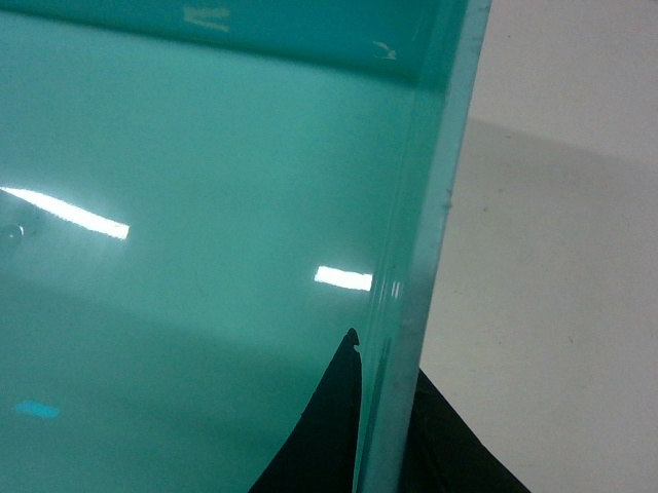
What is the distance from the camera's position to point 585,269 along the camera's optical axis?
171mm

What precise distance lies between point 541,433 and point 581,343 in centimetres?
3.9

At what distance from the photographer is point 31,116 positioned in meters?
0.189

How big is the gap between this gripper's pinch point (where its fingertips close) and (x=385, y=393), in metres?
0.028

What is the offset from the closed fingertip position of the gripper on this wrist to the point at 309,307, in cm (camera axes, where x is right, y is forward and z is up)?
(-1.9, 6.3, 0.2)

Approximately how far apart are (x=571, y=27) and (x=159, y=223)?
22.6 cm

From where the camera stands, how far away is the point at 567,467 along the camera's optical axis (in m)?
0.148

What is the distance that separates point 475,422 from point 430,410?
0.090 metres

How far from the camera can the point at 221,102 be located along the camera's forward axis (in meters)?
0.185

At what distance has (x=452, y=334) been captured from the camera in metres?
0.160

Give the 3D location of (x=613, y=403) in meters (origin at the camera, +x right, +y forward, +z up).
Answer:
(0.105, 0.155, -0.057)

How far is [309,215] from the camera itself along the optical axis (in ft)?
0.568

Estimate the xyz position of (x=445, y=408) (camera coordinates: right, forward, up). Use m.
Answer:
(0.020, 0.075, -0.028)

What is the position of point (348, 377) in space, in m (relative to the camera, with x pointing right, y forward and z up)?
(0.002, 0.082, -0.025)

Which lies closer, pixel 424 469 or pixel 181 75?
pixel 424 469

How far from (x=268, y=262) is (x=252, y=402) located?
0.180 feet

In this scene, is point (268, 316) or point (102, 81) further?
point (102, 81)

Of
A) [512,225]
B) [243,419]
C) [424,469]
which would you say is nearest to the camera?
[424,469]

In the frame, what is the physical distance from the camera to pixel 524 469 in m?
0.147

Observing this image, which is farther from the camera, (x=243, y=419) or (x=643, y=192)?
(x=643, y=192)

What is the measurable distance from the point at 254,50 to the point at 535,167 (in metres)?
0.139

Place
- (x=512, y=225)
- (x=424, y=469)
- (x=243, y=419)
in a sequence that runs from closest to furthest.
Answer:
(x=424, y=469) < (x=243, y=419) < (x=512, y=225)

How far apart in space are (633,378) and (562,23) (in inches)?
6.97

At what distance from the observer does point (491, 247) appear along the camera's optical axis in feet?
0.566

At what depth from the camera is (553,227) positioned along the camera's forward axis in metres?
0.176

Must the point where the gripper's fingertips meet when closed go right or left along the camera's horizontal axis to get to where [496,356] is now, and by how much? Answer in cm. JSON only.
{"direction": "right", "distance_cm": 5.3}

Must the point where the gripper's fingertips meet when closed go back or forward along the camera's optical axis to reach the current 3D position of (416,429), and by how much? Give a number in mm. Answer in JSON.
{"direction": "back", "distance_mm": 30}
